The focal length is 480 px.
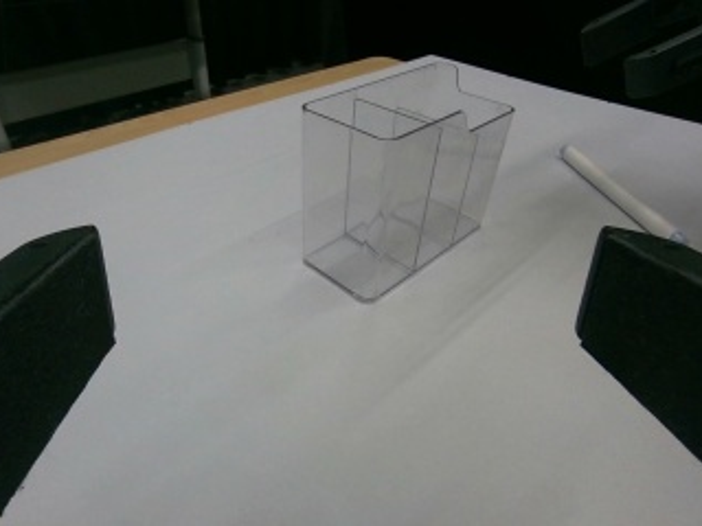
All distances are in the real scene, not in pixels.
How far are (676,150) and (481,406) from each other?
39.2 centimetres

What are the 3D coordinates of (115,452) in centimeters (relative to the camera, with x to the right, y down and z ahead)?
(-10.1, 8.2, 19.5)

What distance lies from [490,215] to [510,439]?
0.192 meters

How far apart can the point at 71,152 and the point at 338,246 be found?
33.9cm

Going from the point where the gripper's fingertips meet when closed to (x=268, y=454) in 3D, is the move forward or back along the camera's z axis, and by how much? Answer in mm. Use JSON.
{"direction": "forward", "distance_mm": 88}

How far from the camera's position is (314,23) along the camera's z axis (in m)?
2.705

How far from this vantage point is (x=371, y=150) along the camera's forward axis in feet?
0.743

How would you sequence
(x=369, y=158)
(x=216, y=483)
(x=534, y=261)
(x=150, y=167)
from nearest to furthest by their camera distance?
(x=216, y=483), (x=369, y=158), (x=534, y=261), (x=150, y=167)

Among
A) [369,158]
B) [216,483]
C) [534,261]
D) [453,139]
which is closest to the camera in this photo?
[216,483]

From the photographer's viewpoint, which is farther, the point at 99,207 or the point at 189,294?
the point at 99,207

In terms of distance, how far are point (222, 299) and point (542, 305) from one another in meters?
0.189

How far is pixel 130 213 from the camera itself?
34.1 centimetres

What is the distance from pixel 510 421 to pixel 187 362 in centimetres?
15.8

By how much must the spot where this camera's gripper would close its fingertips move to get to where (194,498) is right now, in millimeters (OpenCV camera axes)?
(-62, 87, 70)

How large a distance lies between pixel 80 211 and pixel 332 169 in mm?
214

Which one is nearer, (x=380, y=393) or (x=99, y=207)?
(x=380, y=393)

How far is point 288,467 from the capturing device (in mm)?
197

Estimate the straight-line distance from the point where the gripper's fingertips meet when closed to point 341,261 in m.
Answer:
0.168

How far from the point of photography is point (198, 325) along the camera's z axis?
0.258 m

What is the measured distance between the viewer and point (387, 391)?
0.762ft

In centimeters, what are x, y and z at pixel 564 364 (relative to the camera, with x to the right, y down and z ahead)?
(10.9, 5.2, 25.4)

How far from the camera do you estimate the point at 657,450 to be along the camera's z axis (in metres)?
0.217

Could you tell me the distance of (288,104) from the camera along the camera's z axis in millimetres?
528

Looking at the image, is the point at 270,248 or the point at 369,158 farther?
the point at 270,248

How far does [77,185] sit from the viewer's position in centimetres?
36.7

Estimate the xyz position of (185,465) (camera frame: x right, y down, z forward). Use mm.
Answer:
(-70, 85, 193)

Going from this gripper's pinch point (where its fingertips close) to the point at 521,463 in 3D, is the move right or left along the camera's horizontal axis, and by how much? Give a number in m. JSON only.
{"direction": "right", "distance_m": 0.071}
